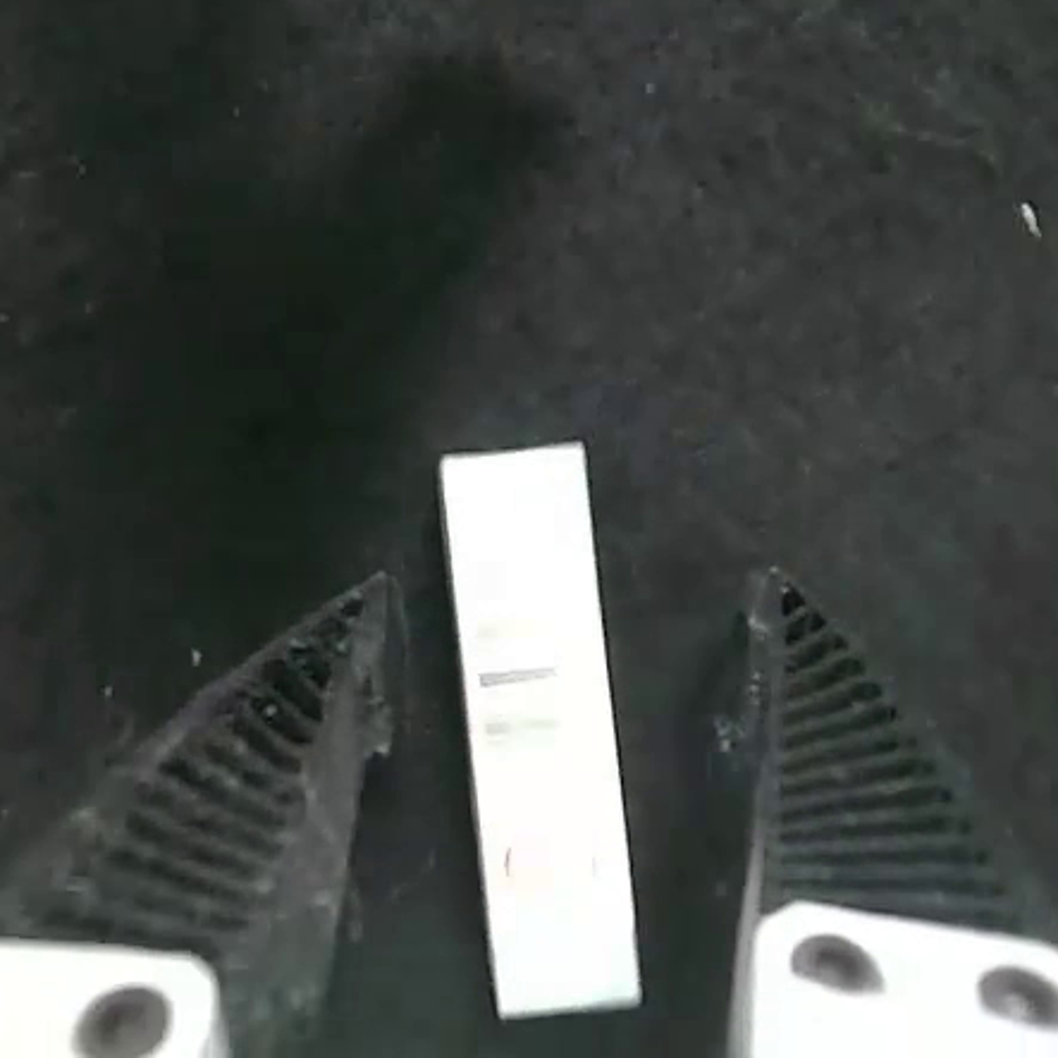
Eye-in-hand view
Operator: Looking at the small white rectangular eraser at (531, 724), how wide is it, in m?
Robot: 0.017 meters
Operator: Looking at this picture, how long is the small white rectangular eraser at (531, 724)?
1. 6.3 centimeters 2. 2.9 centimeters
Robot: 1
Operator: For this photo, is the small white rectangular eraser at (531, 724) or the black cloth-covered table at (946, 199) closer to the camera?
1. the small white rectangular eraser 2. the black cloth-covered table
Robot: 1
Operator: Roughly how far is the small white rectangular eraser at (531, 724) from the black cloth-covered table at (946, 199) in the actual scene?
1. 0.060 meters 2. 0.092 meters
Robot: 2
